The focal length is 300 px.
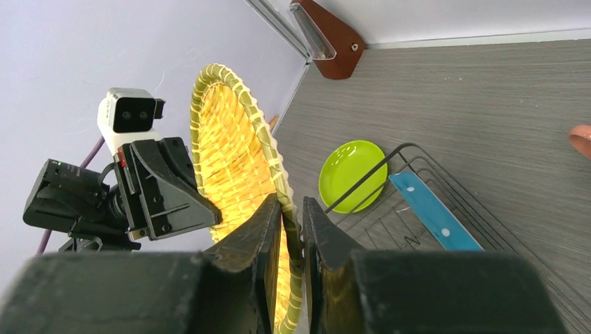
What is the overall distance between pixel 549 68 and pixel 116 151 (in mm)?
595

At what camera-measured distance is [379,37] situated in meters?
0.689

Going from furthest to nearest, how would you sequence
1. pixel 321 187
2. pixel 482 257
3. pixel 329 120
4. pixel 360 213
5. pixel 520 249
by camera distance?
pixel 329 120, pixel 321 187, pixel 360 213, pixel 520 249, pixel 482 257

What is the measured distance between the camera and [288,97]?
0.885 metres

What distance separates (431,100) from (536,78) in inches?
6.13

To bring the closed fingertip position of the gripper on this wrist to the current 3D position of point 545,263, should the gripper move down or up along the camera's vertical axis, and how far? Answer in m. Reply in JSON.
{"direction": "down", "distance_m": 0.100}

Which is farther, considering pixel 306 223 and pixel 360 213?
pixel 360 213

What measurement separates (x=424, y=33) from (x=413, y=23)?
3.1 cm

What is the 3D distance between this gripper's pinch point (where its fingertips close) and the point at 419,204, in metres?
0.192

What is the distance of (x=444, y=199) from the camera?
1.547ft

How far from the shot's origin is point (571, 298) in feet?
1.117

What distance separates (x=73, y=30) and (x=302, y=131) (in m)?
0.506

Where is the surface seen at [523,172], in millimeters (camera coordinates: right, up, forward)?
(317, -6, 418)

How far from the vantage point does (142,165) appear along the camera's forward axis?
293 millimetres

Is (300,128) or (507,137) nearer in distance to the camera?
(507,137)

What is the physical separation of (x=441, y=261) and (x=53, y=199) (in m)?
0.385

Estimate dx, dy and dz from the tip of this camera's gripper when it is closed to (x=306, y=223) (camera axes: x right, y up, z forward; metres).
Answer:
(0.006, -0.003, -0.039)

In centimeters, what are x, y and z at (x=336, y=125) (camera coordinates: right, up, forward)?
(8.9, 9.7, 68.9)

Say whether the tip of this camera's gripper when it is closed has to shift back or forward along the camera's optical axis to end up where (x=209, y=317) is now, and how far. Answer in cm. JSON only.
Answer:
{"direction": "back", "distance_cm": 10.9}

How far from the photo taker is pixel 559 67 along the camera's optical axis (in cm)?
43.9

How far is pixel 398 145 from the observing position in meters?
0.563

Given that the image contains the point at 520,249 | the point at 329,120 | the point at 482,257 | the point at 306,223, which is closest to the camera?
the point at 482,257

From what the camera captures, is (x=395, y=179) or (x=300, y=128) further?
(x=300, y=128)

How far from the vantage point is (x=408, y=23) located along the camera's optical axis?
1.988ft

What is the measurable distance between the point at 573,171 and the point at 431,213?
0.250m

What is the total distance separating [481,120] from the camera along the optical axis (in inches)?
18.99

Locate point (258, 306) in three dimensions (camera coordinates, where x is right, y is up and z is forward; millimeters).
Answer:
(-8, -30, 64)
